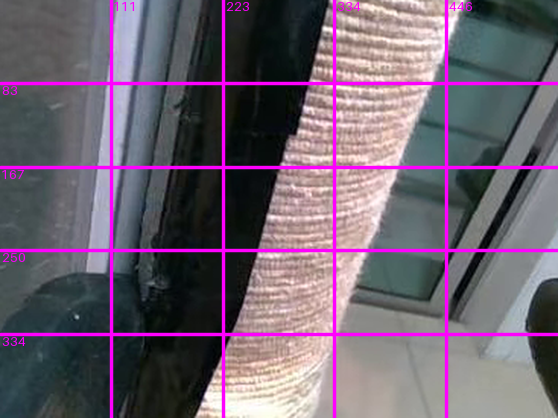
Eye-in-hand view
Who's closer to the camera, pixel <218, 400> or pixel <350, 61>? pixel <350, 61>
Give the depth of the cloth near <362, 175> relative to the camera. around 9.0 centimetres
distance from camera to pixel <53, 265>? around 9.7 centimetres
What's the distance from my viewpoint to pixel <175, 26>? around 7.7 centimetres
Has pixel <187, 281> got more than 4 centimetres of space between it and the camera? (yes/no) yes
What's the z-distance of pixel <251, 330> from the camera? around 9.6 centimetres
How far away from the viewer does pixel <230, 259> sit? around 8.9 centimetres
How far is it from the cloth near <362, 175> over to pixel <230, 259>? around 2.3 centimetres
